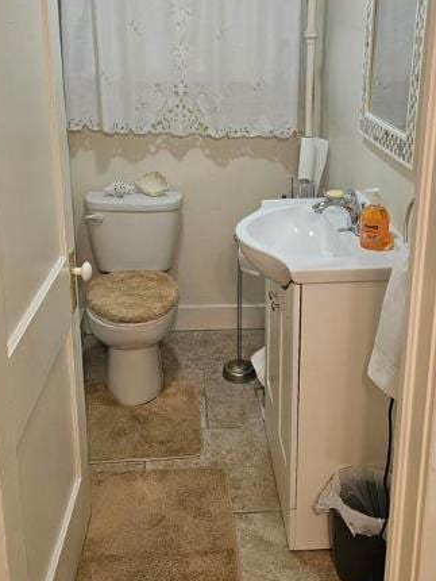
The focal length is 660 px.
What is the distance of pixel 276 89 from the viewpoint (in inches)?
112

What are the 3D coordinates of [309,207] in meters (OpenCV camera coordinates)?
(0.32, -0.29, 2.28)

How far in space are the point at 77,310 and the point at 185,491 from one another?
82cm

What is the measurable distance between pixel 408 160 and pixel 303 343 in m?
0.58

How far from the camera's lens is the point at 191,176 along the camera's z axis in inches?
120

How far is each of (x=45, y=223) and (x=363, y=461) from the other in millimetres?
1131

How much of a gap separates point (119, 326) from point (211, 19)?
4.45 feet

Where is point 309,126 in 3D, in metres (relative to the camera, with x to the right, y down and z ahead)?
(0.41, -0.74, 2.86)

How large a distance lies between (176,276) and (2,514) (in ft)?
6.72

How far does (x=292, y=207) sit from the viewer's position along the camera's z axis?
228cm

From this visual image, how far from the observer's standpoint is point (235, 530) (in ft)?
7.08

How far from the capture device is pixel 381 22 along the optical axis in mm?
1973

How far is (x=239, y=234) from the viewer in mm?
1989

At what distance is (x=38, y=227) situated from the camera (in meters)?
1.48

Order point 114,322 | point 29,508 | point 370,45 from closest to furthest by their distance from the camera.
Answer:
point 29,508 < point 370,45 < point 114,322

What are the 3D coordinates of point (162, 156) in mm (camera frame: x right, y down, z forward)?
(-258, -627, 3008)

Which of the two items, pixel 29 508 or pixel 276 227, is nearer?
pixel 29 508

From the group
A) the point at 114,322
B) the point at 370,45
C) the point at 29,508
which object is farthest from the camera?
the point at 114,322

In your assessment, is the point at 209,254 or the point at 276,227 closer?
the point at 276,227

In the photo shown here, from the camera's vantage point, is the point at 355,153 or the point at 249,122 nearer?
the point at 355,153

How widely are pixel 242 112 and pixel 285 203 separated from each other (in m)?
0.76

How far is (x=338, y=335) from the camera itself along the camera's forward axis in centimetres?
181

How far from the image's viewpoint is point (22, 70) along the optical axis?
4.33ft
